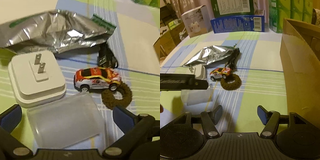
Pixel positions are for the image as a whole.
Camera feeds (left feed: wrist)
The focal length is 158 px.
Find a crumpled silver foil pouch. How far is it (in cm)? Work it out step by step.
Position in the image: (51, 32)
Edges: (48, 11), (57, 54)
Apparent size = sqrt((57 - 48)^2 + (54 - 11)^2) = 44 px
Physical size: about 6.4 cm
Distance from the camera = focal length * physical size / apparent size = 158 * 6.4 / 44 = 23.0 cm
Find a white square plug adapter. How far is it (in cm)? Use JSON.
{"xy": [37, 79], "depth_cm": 17.1}
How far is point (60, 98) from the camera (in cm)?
19.1
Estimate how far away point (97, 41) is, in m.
0.239
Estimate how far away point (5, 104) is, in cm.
17.3
